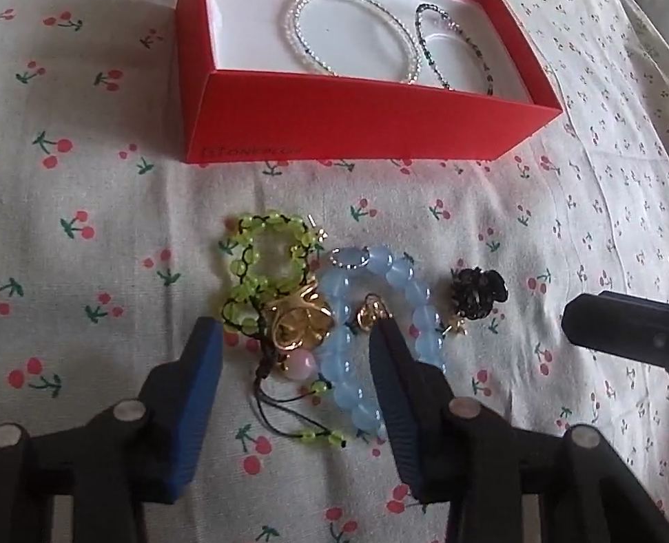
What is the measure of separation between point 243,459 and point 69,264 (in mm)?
87

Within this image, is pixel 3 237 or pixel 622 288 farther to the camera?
pixel 622 288

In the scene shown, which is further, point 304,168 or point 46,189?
point 304,168

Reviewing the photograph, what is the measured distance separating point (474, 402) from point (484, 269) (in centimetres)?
12.7

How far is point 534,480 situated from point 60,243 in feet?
0.488

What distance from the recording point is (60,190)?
12.2 centimetres

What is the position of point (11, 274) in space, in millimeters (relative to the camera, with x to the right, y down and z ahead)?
(-104, 4, 109)

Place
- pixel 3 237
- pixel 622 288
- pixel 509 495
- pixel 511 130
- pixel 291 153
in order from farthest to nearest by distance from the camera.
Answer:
pixel 622 288 > pixel 511 130 > pixel 291 153 > pixel 3 237 > pixel 509 495

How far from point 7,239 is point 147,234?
0.050 metres

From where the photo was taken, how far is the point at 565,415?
19.1cm

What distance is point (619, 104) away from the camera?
13.96 inches

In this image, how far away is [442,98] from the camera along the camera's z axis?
5.97 inches

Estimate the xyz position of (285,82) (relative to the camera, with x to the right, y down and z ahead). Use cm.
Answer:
(-1.4, -5.8, 12.1)

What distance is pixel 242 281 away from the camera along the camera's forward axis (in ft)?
0.491

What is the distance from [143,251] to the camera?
0.441 ft

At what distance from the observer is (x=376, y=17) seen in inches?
6.92

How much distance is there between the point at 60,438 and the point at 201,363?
38mm

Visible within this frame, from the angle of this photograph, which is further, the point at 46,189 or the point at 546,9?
the point at 546,9

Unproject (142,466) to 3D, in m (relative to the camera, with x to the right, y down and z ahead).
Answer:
(-0.034, 0.038, 0.067)

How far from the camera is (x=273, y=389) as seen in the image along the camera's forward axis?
0.145 metres

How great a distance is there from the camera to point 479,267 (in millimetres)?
202

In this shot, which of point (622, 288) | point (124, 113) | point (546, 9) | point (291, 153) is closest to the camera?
point (124, 113)

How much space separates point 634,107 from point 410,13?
36.7 centimetres
